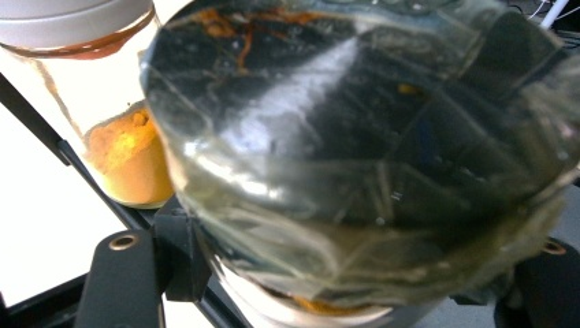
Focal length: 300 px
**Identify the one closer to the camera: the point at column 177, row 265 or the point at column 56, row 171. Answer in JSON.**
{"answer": "point at column 177, row 265"}

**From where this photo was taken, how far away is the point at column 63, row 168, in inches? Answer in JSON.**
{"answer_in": 8.6}

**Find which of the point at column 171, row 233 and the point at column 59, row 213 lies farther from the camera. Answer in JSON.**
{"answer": "point at column 59, row 213"}

